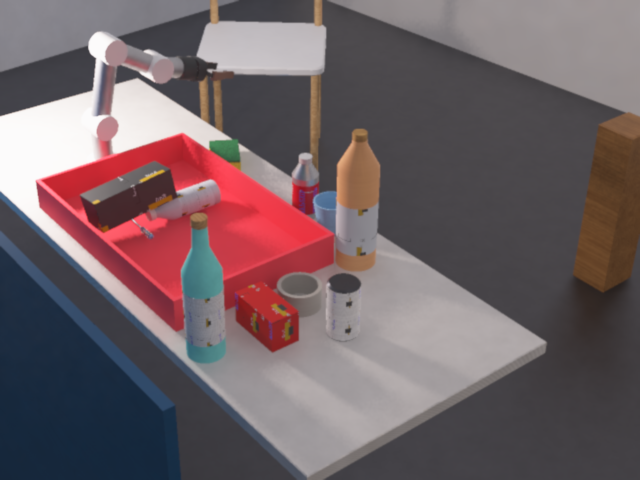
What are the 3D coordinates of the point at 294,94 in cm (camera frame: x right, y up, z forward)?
(-10.7, 61.3, 446.3)

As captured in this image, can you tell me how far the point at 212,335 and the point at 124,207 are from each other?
480 millimetres

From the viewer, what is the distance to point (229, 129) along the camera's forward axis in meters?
4.180

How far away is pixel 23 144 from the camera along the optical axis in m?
2.741

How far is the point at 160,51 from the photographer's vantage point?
4.835 metres

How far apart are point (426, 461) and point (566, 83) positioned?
237.5 centimetres

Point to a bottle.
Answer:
[305,185]

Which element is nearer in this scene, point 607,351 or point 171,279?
point 171,279

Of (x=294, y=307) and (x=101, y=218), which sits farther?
(x=101, y=218)

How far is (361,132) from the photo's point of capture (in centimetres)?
213.7

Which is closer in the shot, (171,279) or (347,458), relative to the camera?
(347,458)

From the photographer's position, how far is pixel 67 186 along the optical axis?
8.166ft

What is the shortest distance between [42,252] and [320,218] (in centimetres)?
139.1

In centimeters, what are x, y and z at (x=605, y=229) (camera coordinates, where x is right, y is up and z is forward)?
(85.6, 3.1, 317.4)

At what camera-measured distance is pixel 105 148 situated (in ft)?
8.464

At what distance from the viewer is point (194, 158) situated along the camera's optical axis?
2.625 m

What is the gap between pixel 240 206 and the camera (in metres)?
2.486

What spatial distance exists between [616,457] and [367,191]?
1045 mm
